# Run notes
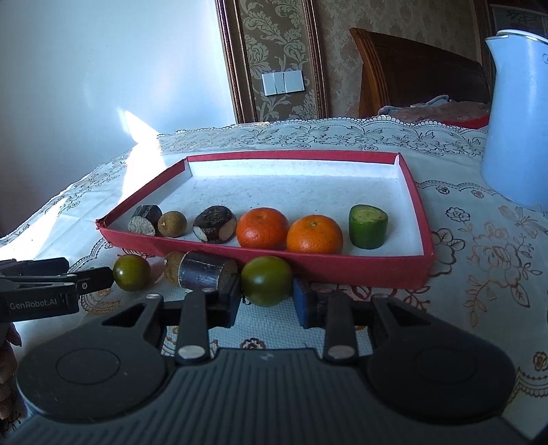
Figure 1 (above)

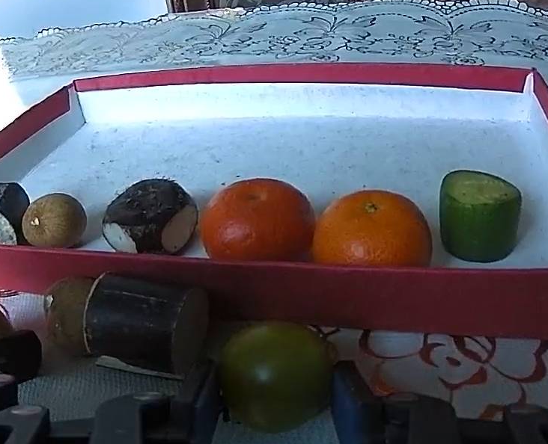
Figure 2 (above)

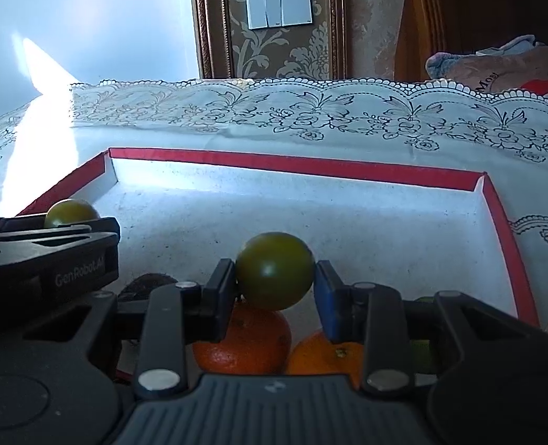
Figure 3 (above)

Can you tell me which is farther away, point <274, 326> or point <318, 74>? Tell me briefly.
I think point <318, 74>.
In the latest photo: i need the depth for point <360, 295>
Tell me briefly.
About 9.8 centimetres from the camera.
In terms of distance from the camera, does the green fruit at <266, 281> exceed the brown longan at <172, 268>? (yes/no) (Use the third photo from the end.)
no
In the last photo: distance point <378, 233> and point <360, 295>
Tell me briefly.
It's about 16.1 centimetres.
